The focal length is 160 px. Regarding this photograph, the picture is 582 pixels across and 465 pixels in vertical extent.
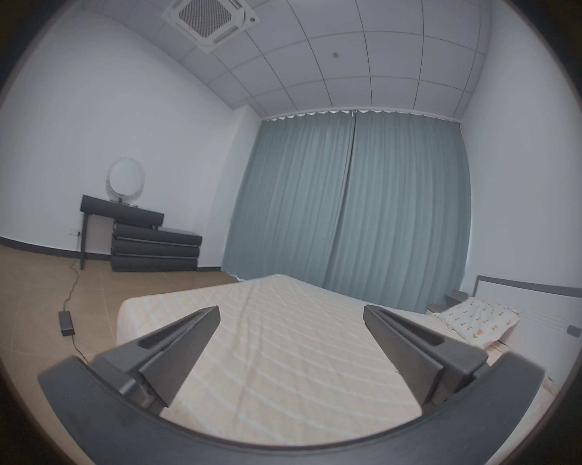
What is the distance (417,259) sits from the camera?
4.673 feet

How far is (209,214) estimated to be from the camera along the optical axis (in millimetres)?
2191

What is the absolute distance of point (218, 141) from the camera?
2.299 m

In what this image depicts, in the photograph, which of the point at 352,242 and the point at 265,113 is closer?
the point at 352,242

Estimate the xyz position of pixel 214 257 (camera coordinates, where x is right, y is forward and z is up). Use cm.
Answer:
(-122.9, 239.3, -39.3)

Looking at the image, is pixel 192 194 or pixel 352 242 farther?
pixel 192 194

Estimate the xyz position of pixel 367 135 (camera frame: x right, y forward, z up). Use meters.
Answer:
(1.050, 1.816, 1.329)

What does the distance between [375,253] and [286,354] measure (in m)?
1.509

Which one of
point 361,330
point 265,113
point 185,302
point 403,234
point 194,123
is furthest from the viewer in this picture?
point 265,113

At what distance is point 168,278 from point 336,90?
10.841ft

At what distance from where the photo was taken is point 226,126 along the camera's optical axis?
2338 millimetres

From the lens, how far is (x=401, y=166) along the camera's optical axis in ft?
5.246

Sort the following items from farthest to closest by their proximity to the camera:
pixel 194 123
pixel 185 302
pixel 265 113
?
pixel 265 113
pixel 194 123
pixel 185 302

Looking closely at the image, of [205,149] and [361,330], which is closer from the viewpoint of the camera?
[361,330]

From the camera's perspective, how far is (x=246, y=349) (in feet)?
1.506

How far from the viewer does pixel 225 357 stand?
387 mm

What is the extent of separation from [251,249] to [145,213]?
4.915 ft

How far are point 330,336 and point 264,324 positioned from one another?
12.51 inches

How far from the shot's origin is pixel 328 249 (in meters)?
1.852

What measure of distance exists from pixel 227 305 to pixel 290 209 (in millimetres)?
1600

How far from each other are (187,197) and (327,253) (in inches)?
84.01

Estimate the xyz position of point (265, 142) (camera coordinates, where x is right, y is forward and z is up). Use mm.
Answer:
(-435, 2503, 1576)

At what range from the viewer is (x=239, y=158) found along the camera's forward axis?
241.2 cm
